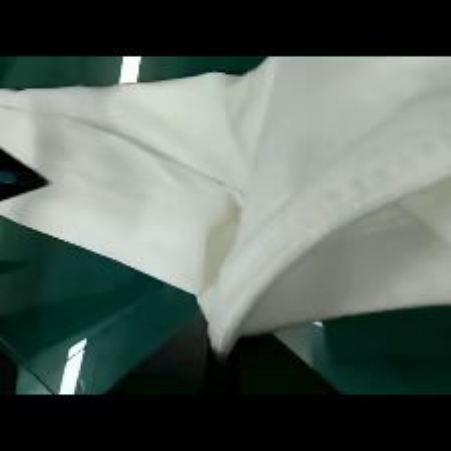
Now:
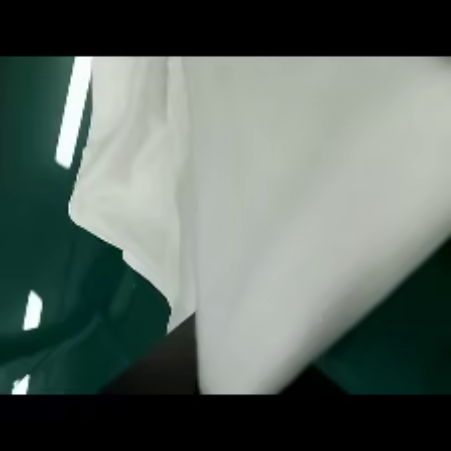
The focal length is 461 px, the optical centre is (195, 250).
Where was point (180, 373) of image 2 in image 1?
on the gripper
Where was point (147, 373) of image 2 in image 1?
on the gripper
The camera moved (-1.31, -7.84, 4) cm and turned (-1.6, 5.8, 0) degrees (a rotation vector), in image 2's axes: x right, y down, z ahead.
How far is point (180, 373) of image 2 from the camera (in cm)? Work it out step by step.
Same point in image 1: it moves with the camera, so can't triangulate
Depth by eye ≈ 11.3 cm
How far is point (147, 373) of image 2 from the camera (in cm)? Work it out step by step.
Same point in image 1: it moves with the camera, so can't triangulate
Depth by eye ≈ 11.2 cm
